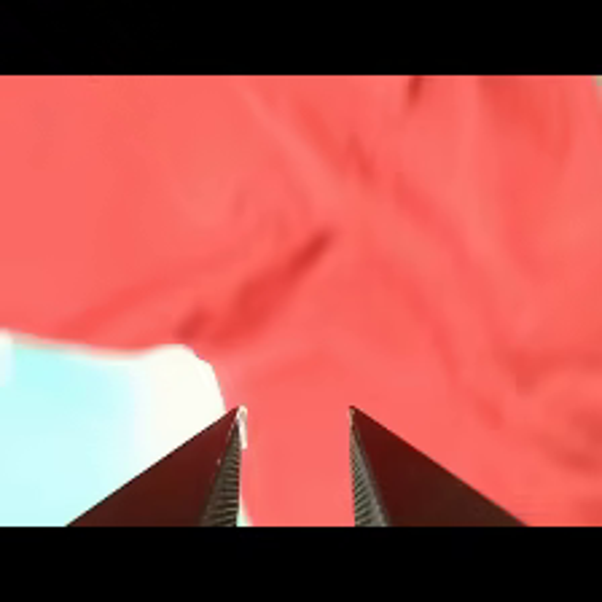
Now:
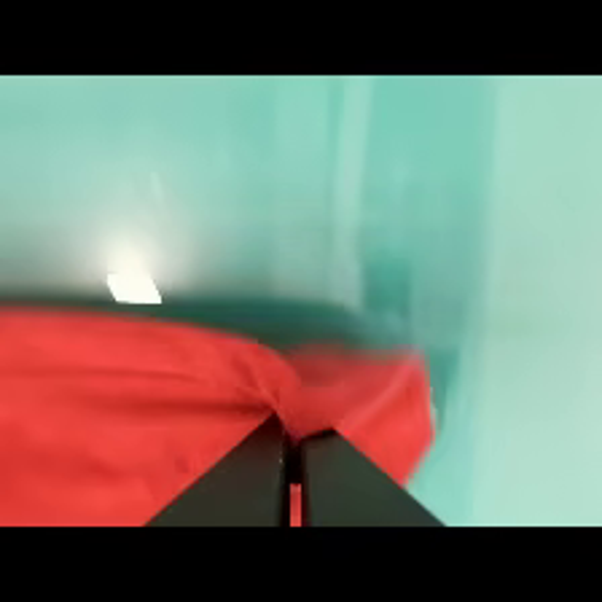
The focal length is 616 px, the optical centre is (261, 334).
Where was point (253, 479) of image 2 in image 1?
on the gripper
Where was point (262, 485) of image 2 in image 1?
on the gripper
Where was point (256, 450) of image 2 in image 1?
on the gripper
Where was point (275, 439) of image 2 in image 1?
on the gripper
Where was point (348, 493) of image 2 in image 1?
on the gripper
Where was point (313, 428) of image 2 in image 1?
on the gripper
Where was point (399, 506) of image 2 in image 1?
on the gripper
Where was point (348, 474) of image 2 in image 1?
on the gripper
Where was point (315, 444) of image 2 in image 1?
on the gripper
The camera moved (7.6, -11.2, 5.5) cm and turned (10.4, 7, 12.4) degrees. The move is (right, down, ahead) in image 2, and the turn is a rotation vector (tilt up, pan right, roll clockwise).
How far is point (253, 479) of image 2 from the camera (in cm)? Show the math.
Match in image 1: it moves with the camera, so can't triangulate
Depth ≈ 12.1 cm
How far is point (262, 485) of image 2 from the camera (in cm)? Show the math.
Match in image 1: it moves with the camera, so can't triangulate
Depth ≈ 11.9 cm
